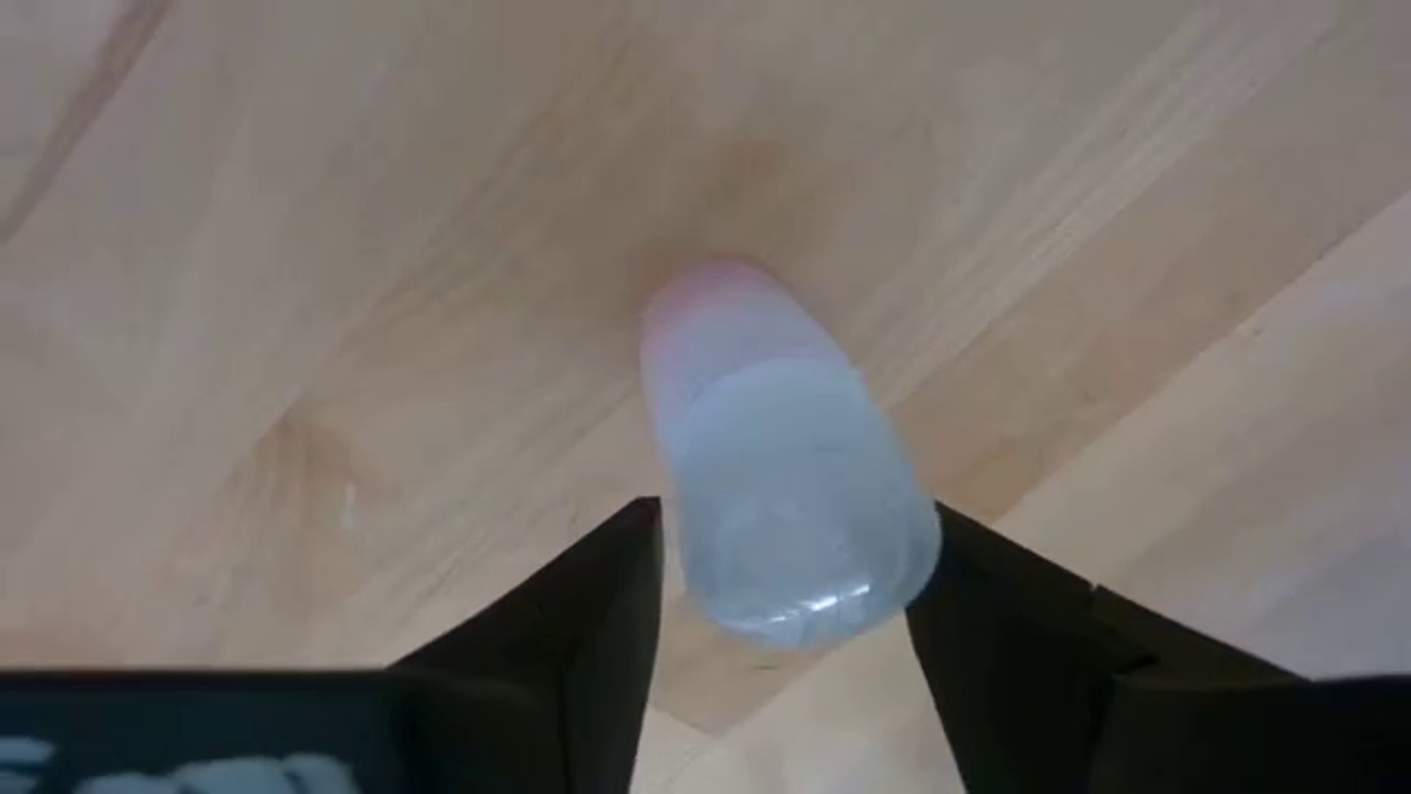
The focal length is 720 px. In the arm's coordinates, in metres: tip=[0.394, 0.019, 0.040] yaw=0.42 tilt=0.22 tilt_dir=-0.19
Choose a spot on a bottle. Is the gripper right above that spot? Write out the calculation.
Bottle: pixel (810, 521)
Spot straight below the gripper: (717, 387)
Gap right in the image ≈ -0.003 m
Gap up in the image ≈ 0.020 m (measured in the arm's xy plane; from this camera angle, the point appears below the landing spot)
Image right, in the arm's axes = (cos(yaw), sin(yaw)) = (cos(0.42), sin(0.42)) = (0.913, 0.408)
Image up, in the arm's axes = (-sin(yaw), cos(yaw)) = (-0.408, 0.913)
Move = gap right × image right + gap up × image up = -0.003 × (0.913, 0.408) + 0.020 × (-0.408, 0.913) = (-0.011, 0.017) m
Target = tip + move = (0.394, 0.019) + (-0.011, 0.017) = (0.383, 0.036) m
Distance to move = √((-0.011)² + 0.017²) = 0.02025 m
Lined up (within 0.02 m)? 0.02025 ≥ 0.02, so no
